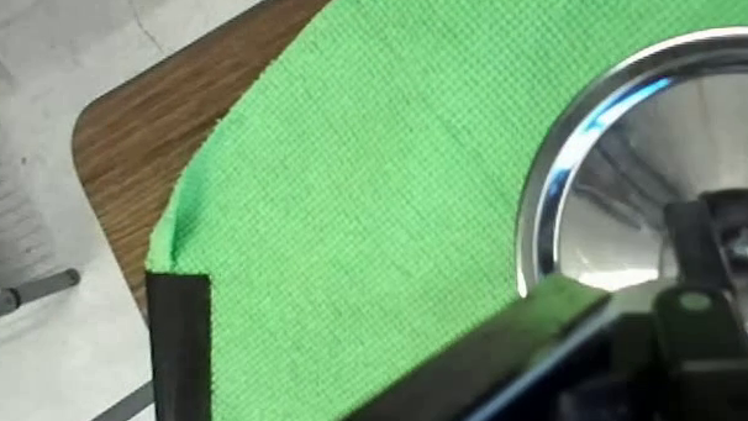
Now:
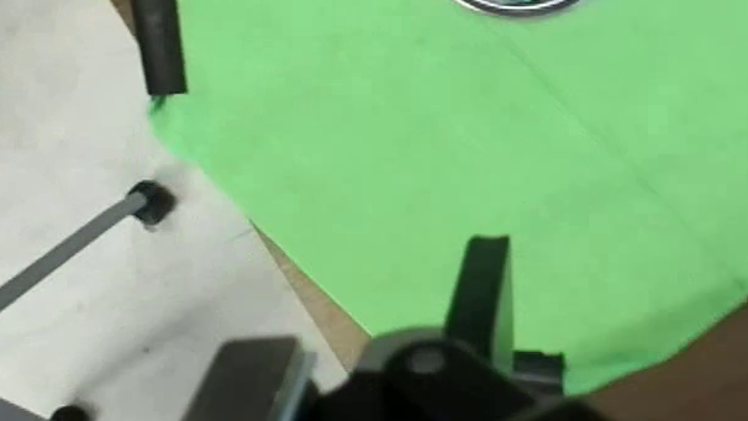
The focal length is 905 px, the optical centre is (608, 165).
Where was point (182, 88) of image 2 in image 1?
out of view
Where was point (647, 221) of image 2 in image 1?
out of view
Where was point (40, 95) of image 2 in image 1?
hidden
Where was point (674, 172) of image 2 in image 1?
out of view
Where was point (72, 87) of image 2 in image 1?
hidden
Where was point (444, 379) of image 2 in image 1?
on the gripper
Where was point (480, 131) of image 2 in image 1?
out of view
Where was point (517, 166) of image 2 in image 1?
out of view
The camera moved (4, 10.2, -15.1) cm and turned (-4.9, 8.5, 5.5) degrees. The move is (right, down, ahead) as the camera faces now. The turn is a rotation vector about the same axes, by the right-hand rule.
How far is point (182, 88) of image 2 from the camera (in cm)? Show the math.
Match in image 1: out of view, so can't triangulate
Estimated depth ≈ 40.4 cm
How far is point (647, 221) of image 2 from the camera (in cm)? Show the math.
Match in image 1: out of view, so can't triangulate
Estimated depth ≈ 39.2 cm
